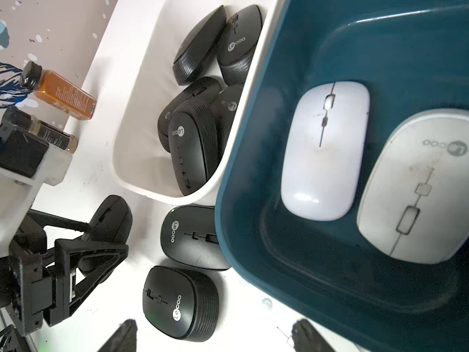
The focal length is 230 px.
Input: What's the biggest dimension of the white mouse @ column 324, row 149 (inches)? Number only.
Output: 4.3
